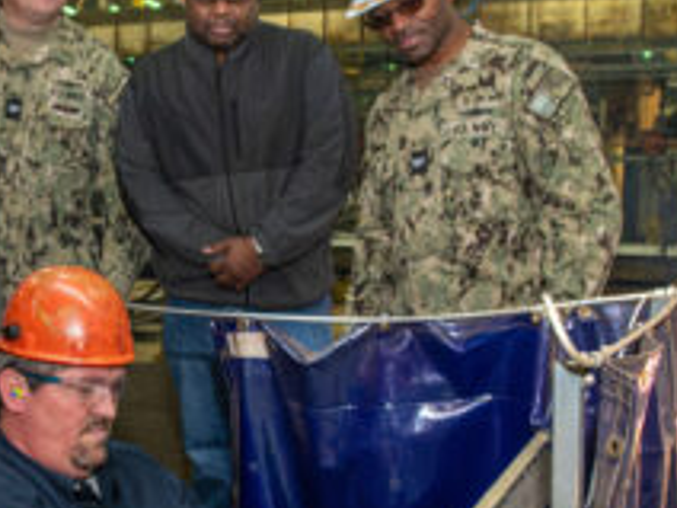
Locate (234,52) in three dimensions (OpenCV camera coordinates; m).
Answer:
(-0.32, -0.60, 3.35)

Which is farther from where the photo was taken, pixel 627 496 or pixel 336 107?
pixel 336 107

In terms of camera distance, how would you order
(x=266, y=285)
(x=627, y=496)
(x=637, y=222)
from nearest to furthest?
(x=627, y=496), (x=266, y=285), (x=637, y=222)

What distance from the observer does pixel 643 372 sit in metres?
1.93

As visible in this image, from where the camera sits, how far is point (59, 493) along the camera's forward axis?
1980 millimetres

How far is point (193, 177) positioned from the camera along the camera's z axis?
3.36 m

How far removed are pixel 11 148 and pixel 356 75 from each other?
1361cm

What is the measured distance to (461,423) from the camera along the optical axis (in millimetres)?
2413

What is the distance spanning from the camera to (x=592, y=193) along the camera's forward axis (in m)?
3.27

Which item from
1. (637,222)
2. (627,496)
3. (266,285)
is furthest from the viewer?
(637,222)

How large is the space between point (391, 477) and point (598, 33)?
450 inches

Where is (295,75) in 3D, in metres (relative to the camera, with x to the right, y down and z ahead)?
(-0.14, -0.53, 3.38)

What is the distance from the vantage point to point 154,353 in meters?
10.1

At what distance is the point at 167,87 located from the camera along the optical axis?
3.36 meters

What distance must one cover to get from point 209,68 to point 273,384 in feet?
3.91

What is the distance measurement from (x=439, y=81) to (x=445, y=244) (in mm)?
482

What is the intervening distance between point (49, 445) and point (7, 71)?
1817 mm

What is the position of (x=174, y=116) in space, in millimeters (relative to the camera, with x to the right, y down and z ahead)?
(-506, -414, 3350)

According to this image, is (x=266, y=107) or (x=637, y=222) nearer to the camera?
(x=266, y=107)

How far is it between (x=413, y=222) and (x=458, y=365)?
1.05 metres

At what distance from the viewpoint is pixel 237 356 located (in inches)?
102

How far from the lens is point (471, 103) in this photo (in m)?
3.30

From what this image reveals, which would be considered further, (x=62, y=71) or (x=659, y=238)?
(x=659, y=238)
